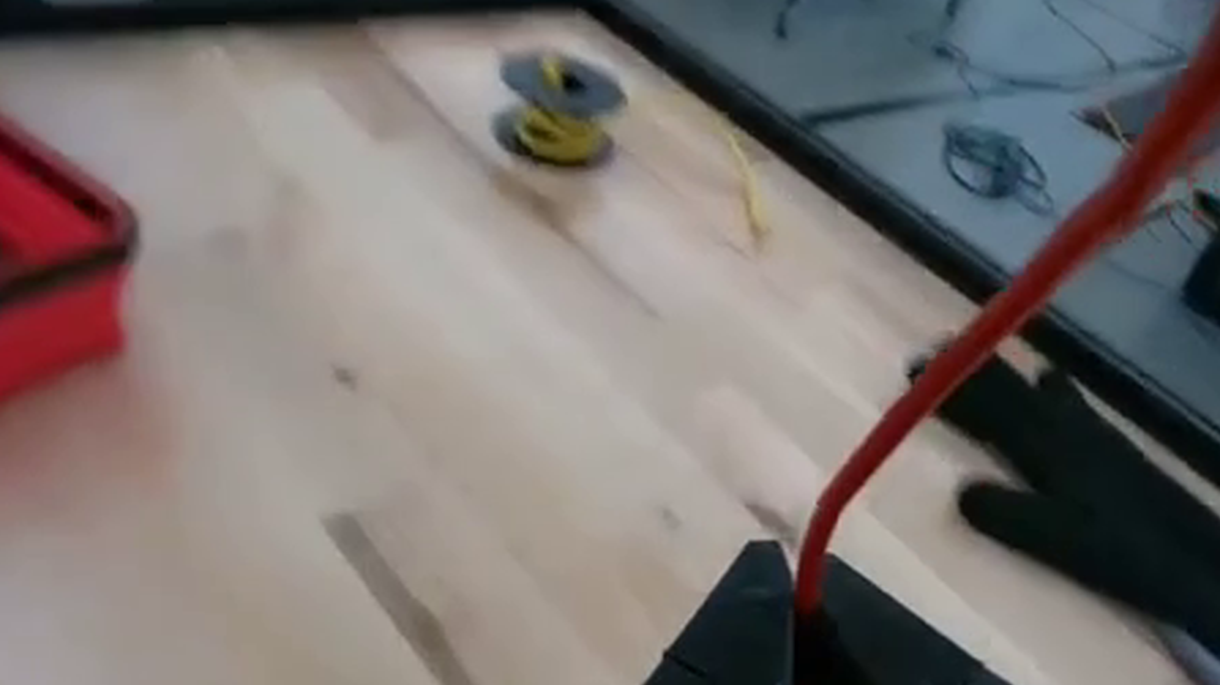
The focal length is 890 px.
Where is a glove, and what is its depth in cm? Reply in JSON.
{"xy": [1109, 525], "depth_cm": 36.4}
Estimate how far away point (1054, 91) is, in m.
3.269
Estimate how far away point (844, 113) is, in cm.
257.9
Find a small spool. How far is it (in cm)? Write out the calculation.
Pixel: (552, 132)
Edges: (544, 165), (569, 58)
Span in the image = sqrt((569 - 544)**2 + (165 - 58)**2) = 110 px
True span ~ 6.1 cm
Depth = focal length * true span / span in the image = 890 * 6.1 / 110 = 49.4 cm
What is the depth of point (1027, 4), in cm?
400.3
